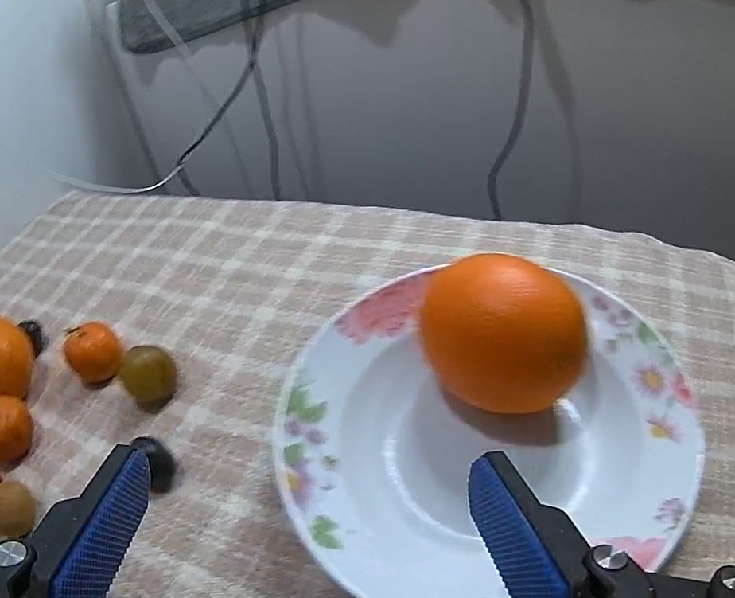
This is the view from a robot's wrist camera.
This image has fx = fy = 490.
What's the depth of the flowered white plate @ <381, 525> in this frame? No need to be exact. 174mm
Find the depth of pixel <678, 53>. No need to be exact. 318mm
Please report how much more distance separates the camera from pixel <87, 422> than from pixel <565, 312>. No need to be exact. 63mm
